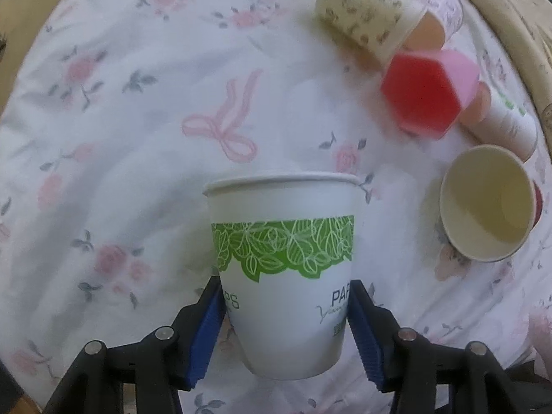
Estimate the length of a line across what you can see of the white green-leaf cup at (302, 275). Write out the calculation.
Actual span ≈ 5.2 cm
Edge pixels: (221, 280), (351, 272)
Span in the image = √((351 − 221)² + (280 − 272)²) = 130 px
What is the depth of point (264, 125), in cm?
15.0
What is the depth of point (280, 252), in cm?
8.5
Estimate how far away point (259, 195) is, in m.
0.083
